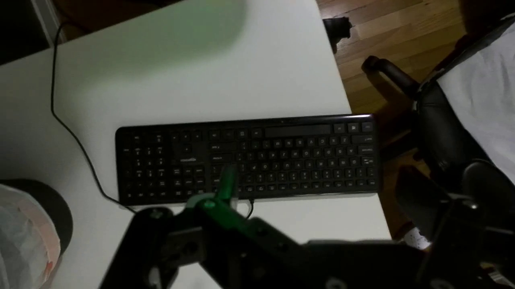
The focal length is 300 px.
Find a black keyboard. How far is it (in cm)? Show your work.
Location: (310, 155)
Edges: (117, 166), (378, 152)
Apparent size = √((378 - 117)² + (166 - 152)²) = 261 px
True size ≈ 44.9 cm
Depth = focal length · true size / apparent size = 300 · 44.9 / 261 = 51.6 cm
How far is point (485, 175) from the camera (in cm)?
66.7
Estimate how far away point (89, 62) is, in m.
0.507
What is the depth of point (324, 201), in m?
0.530
